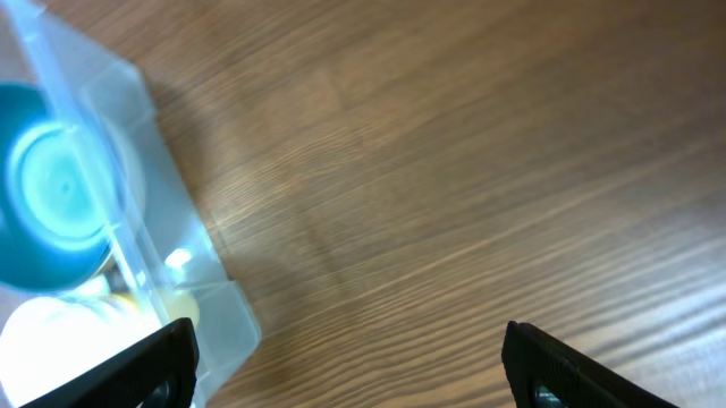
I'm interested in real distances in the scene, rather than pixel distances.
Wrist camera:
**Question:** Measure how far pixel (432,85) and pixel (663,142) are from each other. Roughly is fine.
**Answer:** Approx. 20 centimeters.

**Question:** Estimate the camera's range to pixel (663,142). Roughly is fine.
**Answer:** Approx. 30 centimeters.

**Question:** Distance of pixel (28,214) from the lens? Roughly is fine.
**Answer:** Approx. 40 centimeters.

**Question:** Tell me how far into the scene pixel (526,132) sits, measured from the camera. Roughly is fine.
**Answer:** Approx. 32 centimeters.

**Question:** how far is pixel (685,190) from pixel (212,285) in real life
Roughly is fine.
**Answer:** Approx. 41 centimeters.

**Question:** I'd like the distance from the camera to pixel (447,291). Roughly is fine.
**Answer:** Approx. 33 centimeters.

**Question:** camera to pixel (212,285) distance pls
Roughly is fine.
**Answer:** Approx. 34 centimeters.

